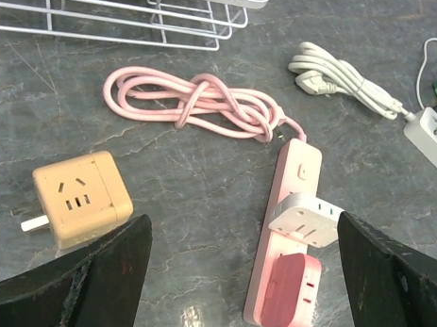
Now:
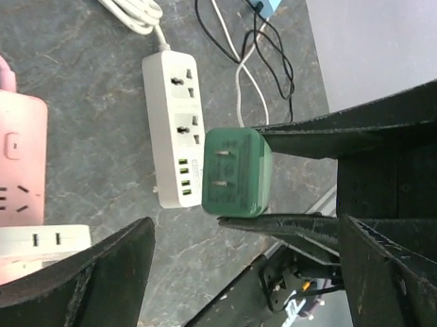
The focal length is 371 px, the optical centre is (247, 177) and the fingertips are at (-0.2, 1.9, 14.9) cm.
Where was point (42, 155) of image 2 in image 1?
[316, 182]
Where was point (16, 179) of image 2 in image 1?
[301, 191]
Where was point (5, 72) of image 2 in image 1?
[301, 134]
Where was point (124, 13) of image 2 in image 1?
[379, 107]
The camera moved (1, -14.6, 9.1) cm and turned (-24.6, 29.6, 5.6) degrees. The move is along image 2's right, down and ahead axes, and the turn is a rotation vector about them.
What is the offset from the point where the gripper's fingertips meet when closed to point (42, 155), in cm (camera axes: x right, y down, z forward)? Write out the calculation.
Match in image 1: (316, 182)
Lens distortion: small
Corrected for the turn = (316, 182) rotated by (24.6, -29.6, -5.6) degrees = (104, 8)
Shift in y = 8 − 155 = -147 px
Pixels from centre = 8 − 177 = -169 px
Depth = (focal length × move down − pixels from centre × move ahead) / shift = (371 × (-14.6) − (-169) × 9.1) / (-147) = (-5416.6 − (-1537.9)) / (-147) = -3878.7 / (-147) = 26.4 cm
Right of the camera = (x − centre x) × depth / focal length = (42 − 247) × 26.4 / 371 = -14.6 cm
Down from the camera = (y − centre y) × depth / focal length = (155 − 177) × 26.4 / 371 = -1.6 cm
Offset = (right, down, depth) − fingertips = (-14.6, -1.6, 26.4) − (-0.2, 1.9, 14.9) = (-14.4, -3.5, 11.5) cm
Would closing now pinch that exact spot? no
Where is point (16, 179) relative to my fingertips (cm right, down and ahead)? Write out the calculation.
Match in image 1: (301, 191)
Lens distortion: small
Corrected for the turn = (301, 191) rotated by (24.6, -29.6, -5.6) degrees = (87, 20)
Shift in y = 20 − 179 = -159 px
Pixels from centre = 20 − 177 = -157 px
Depth = (focal length × move down − pixels from centre × move ahead) / shift = (371 × (-14.6) − (-157) × 9.1) / (-159) = (-5416.6 − (-1428.7)) / (-159) = -3987.9 / (-159) = 25.1 cm
Right of the camera ≈ -15.9 cm
Down from the camera ≈ 0.1 cm
Offset = (right, down, depth) − fingertips = (-15.9, 0.1, 25.1) − (-0.2, 1.9, 14.9) = (-15.7, -1.8, 10.2) cm
Would closing now pinch that exact spot? no
